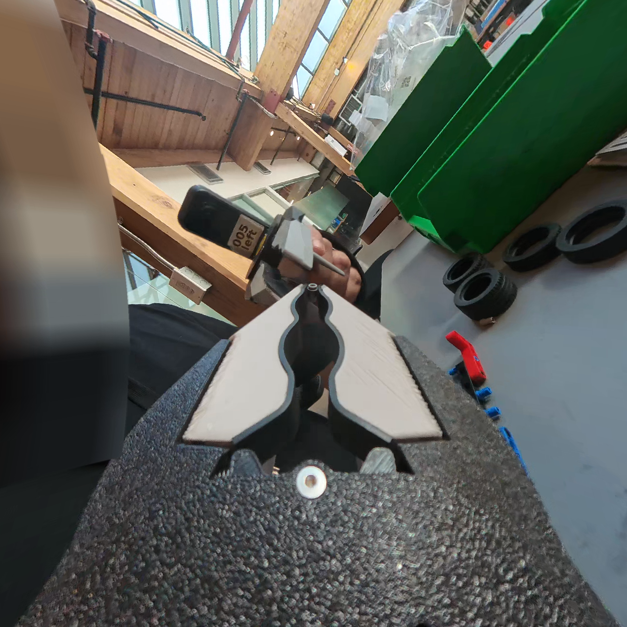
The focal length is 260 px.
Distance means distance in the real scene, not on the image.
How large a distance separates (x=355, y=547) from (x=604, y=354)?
0.17m

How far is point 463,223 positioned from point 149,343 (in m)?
0.40

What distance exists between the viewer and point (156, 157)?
351.8 cm

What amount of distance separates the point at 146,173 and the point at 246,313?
11.309ft

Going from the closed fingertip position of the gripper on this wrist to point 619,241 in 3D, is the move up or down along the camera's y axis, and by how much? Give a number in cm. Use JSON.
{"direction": "up", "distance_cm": 3.0}

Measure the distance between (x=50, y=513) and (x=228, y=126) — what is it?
221.61 inches

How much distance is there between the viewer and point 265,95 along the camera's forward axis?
4.40m

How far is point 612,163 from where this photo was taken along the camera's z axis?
0.667ft

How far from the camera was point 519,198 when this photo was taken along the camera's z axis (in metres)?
0.26

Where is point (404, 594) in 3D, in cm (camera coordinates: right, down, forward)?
(1.3, 4.1, 3.9)

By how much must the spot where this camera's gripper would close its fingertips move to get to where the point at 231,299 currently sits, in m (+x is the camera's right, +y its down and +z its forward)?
(-0.277, -0.034, 0.737)

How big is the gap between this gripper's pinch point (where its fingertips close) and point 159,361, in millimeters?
268

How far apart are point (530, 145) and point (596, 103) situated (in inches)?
2.02

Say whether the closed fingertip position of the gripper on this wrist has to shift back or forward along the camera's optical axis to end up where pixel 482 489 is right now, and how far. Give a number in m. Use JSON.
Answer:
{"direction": "back", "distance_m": 0.098}

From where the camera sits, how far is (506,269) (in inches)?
9.56

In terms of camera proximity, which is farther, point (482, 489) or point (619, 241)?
point (619, 241)

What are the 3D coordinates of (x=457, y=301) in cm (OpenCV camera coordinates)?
(12.9, -1.1, 23.5)

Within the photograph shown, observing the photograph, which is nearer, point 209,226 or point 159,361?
point 209,226

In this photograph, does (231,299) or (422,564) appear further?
(231,299)

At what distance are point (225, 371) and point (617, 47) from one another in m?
0.36

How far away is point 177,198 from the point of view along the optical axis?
3279mm

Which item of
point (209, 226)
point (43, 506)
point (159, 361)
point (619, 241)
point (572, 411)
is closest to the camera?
point (572, 411)

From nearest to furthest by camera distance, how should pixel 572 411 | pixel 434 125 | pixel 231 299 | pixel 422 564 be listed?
pixel 422 564
pixel 572 411
pixel 434 125
pixel 231 299

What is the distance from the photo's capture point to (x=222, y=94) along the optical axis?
13.007 feet

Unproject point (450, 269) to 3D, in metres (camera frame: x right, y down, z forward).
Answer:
(0.147, -0.047, 0.282)

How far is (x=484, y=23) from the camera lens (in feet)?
9.85

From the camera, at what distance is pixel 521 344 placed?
18.2cm
